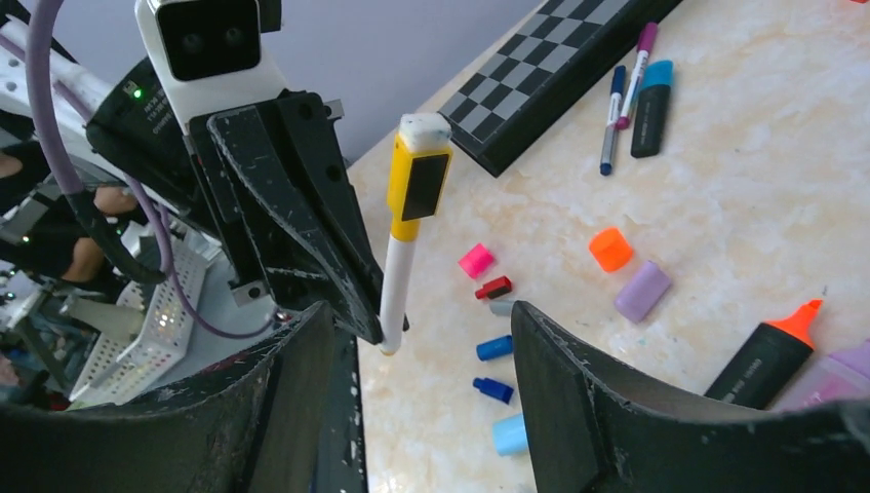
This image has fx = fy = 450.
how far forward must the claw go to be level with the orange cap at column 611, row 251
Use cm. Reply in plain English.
Moving straight along its axis, the tool tip reaches the level of the orange cap at column 611, row 251 after 13.2 cm.

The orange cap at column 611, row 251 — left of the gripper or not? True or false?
False

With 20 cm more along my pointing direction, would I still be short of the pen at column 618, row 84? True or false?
True

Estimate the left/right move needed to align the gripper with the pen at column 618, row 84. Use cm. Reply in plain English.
I need to move sideways to line up with the pen at column 618, row 84, and the move is 19.1 cm right.

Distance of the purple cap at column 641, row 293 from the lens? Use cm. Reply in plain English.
The purple cap at column 641, row 293 is at a depth of 30.5 cm.

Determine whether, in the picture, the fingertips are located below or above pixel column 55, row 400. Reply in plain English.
The fingertips appear above pixel column 55, row 400 in the picture.

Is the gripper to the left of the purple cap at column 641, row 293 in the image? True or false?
True

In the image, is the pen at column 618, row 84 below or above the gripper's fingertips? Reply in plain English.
The pen at column 618, row 84 appears above the gripper's fingertips in the image.

